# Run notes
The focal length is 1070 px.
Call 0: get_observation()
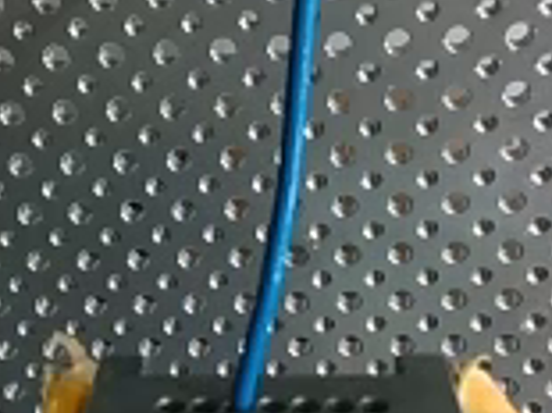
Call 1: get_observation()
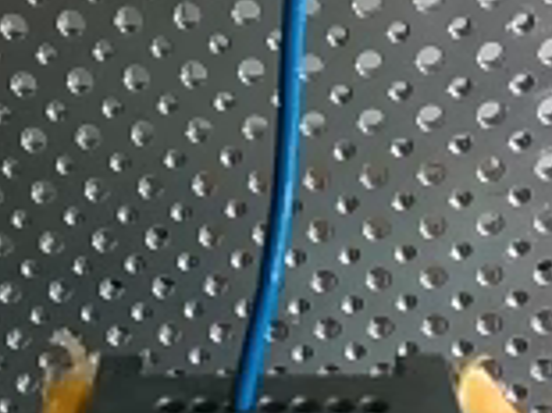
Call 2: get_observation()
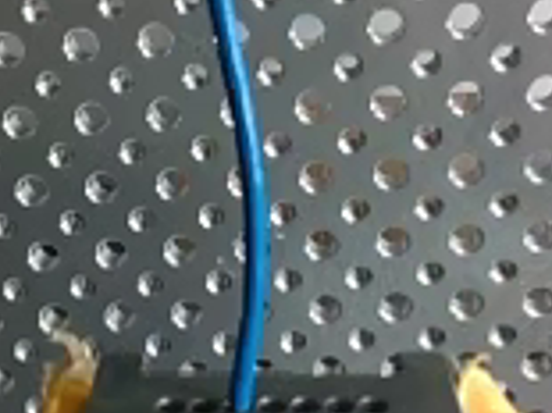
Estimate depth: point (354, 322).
12.1in.
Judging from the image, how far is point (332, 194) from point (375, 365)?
2.2in.
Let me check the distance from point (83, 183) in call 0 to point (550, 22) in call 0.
6.9in.
